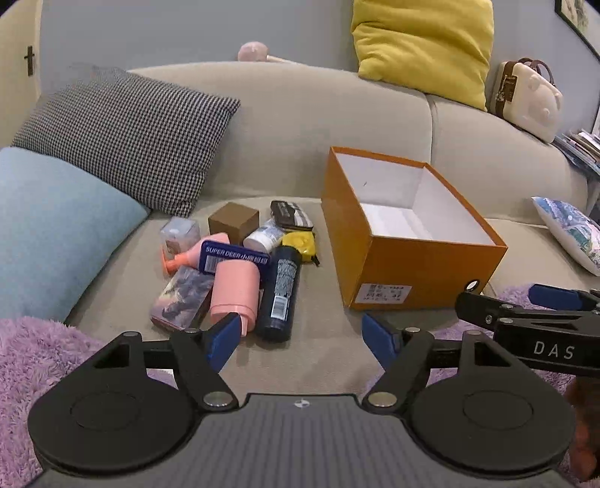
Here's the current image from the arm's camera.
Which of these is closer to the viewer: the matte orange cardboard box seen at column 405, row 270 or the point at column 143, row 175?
That's the matte orange cardboard box seen at column 405, row 270.

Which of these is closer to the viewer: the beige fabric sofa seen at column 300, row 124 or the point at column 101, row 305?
That's the point at column 101, row 305.

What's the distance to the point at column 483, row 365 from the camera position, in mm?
Maybe 77 mm.

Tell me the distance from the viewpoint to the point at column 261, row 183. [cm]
55.9 cm or so.

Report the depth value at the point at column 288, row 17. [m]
Depth: 0.545 m.

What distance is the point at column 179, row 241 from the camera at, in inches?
Approximately 13.9 in.

